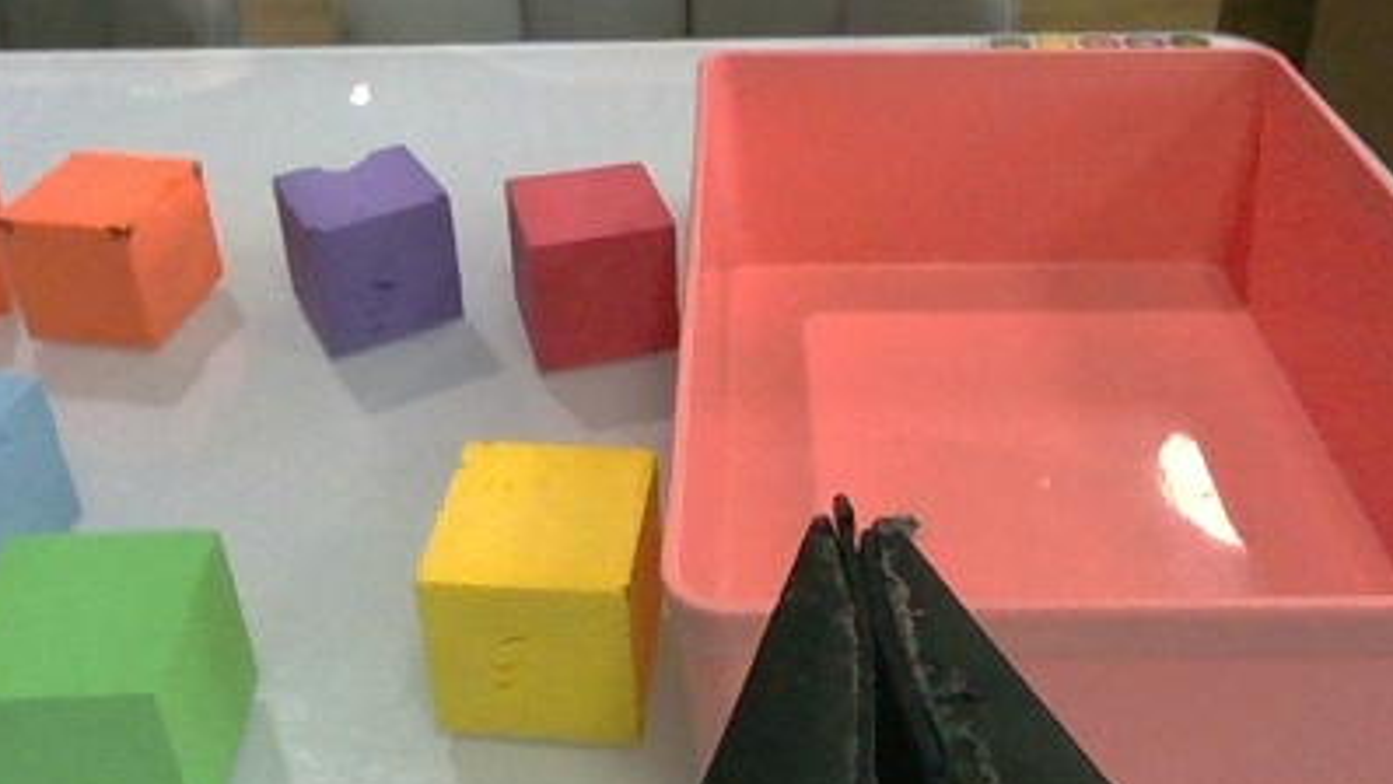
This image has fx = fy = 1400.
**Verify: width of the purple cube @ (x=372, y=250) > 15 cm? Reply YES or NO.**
NO

